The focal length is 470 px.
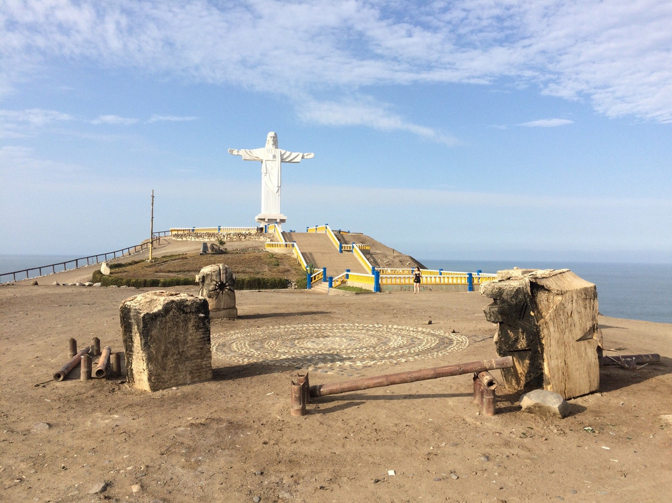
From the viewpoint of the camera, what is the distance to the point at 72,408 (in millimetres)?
6809

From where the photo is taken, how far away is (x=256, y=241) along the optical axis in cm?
4459

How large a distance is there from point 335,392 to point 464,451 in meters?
1.93

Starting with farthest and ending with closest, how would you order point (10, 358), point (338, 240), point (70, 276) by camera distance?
point (338, 240) → point (70, 276) → point (10, 358)

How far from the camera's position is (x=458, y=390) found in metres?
7.30

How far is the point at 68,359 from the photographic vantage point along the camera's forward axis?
9508 mm

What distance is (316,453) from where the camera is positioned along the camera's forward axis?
5.27 meters

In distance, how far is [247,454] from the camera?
5.27 m

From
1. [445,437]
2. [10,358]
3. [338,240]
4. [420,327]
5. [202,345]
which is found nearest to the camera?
[445,437]

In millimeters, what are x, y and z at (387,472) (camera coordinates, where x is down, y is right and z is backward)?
(2280, 531, -4840)

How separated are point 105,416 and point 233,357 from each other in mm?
3493

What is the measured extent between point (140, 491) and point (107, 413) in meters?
2.48

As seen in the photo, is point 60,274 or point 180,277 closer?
point 180,277

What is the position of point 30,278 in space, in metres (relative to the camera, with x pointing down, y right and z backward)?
(1.91, -21.51, -33.00)

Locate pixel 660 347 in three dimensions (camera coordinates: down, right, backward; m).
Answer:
(2.08, 7.06, -10.18)

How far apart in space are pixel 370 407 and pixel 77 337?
8.76m

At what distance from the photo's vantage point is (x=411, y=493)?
14.6 feet

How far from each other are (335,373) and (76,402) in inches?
163

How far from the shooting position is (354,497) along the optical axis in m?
4.38

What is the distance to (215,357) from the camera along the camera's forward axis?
979 centimetres

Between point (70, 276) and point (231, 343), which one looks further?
point (70, 276)

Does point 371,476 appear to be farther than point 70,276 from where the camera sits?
No

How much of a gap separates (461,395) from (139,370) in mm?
5061
